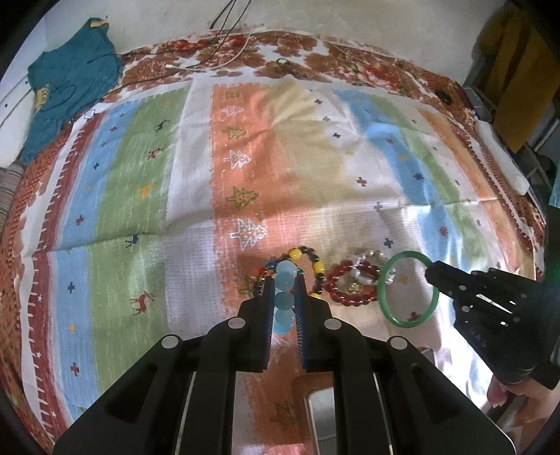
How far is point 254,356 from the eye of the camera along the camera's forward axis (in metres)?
0.063

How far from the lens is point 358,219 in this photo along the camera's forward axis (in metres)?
0.287

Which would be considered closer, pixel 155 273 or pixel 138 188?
pixel 155 273

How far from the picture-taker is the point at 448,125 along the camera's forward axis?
0.560 metres

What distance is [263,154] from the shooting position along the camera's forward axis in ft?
1.049

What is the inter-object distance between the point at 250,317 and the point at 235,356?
0.068 ft

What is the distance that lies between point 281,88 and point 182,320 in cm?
49.2

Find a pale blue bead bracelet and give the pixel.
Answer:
(284, 301)

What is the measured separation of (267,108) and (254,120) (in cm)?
5.2

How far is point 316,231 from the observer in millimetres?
272

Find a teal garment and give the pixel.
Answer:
[67, 81]

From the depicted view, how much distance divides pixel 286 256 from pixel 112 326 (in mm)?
233

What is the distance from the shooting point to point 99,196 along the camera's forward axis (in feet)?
0.791

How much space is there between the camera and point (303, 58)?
0.528 m

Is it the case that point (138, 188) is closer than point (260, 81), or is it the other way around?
point (138, 188)

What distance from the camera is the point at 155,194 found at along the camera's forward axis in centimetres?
25.7

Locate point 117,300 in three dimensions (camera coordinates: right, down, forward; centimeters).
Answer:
(-19.6, 8.2, 18.8)

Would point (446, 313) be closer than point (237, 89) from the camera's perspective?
Yes

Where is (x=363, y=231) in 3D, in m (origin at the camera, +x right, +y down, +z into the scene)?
(0.110, 0.001, 0.283)
